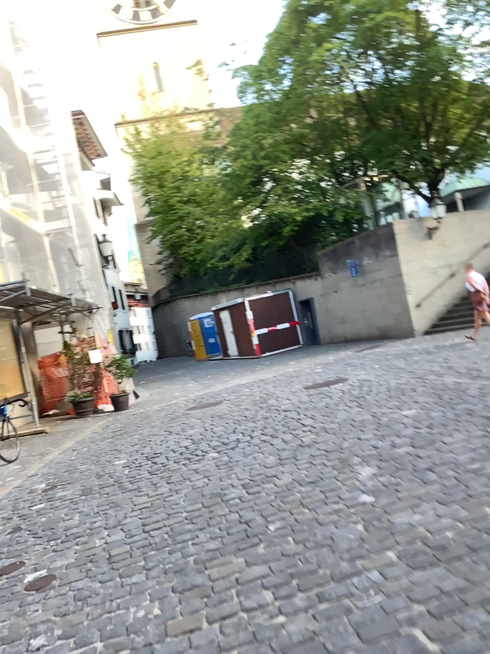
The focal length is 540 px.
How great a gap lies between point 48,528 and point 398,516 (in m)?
2.74

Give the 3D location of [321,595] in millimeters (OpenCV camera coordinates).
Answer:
(353, 1248, 2455)

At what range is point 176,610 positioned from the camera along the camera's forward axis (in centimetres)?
263

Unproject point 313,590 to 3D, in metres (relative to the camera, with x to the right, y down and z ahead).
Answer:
(0.33, 1.25, 2.51)

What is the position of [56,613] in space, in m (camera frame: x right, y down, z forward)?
(-0.99, 1.55, 2.87)

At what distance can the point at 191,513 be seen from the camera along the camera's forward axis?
3.92 m

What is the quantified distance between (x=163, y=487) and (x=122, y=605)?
74.5 inches

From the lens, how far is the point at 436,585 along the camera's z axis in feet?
7.68

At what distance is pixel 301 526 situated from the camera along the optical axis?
129 inches

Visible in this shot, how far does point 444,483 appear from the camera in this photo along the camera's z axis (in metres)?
3.47

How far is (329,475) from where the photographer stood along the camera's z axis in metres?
4.13

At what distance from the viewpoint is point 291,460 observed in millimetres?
4742

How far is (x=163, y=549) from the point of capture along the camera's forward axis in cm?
340

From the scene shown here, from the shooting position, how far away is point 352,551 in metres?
2.80
